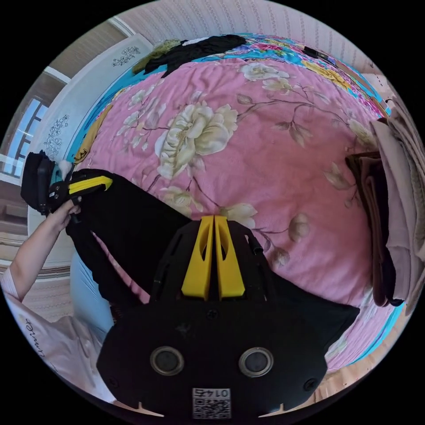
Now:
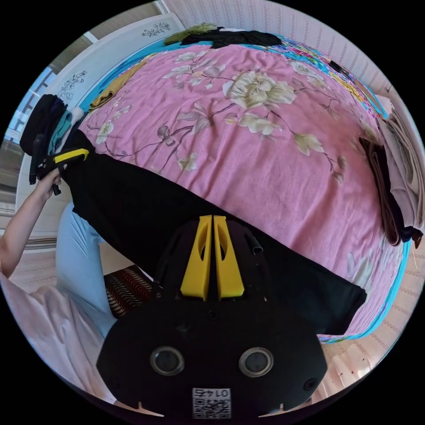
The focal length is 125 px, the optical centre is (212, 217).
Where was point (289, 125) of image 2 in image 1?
[214, 192]
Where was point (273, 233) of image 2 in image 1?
hidden
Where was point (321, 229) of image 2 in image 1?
hidden
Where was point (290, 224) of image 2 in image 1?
hidden
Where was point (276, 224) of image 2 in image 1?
hidden
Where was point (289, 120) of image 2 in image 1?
[215, 183]
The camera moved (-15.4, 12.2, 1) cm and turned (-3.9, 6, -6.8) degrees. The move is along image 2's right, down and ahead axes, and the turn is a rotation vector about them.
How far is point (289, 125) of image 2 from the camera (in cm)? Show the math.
Match in image 1: (214, 192)
Lens distortion: too large to triangulate
Depth by eye ≈ 16.7 cm
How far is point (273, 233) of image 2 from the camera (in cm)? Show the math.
Match in image 1: hidden, so can't triangulate
Depth by eye ≈ 16.4 cm
